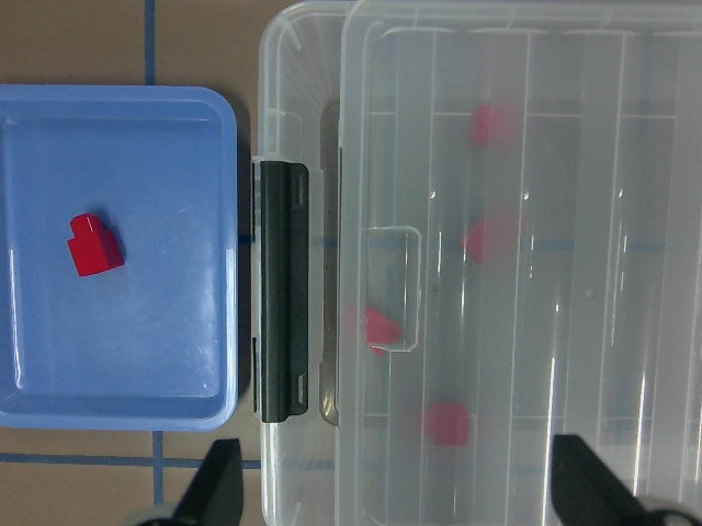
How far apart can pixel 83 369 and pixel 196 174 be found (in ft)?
0.775

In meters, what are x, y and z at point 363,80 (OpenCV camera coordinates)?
(0.006, -0.113, 0.311)

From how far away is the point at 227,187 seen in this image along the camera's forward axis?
0.483 meters

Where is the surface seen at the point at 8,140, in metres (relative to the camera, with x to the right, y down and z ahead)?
(-0.345, -0.124, 0.505)

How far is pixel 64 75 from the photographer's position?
49.9 cm

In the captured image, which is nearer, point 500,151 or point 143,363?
point 500,151

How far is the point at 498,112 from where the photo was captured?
12.98 inches

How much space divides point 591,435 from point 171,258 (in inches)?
15.97

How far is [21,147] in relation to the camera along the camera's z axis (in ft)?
1.659

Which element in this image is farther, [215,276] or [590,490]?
[215,276]

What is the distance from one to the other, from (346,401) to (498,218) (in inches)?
6.27

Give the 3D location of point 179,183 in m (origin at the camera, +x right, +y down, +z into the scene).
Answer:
(-0.174, -0.081, 0.508)

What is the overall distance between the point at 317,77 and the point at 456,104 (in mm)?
143

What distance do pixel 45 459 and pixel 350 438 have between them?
394 millimetres

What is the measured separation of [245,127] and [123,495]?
411 millimetres

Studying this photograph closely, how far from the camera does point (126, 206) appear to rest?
0.511 metres

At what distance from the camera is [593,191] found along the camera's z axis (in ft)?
1.097

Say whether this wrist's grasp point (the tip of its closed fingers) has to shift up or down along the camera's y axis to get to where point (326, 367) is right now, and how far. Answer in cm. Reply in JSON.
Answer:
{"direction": "down", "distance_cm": 4.9}

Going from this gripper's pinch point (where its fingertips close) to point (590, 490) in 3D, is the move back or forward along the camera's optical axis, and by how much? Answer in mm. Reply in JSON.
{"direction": "back", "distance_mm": 41}

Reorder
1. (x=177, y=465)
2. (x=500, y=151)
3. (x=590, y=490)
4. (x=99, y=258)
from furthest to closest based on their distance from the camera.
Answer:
1. (x=177, y=465)
2. (x=99, y=258)
3. (x=500, y=151)
4. (x=590, y=490)

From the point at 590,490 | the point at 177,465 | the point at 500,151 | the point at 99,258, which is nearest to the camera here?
the point at 590,490

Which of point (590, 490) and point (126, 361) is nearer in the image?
point (590, 490)

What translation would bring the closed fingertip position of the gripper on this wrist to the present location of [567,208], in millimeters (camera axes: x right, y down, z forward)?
(129, -95, 176)

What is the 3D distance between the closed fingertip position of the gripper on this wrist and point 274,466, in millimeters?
228

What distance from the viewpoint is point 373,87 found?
0.319 meters

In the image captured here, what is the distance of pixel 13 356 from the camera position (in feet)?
1.725

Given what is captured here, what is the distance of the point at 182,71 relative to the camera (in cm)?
49.7
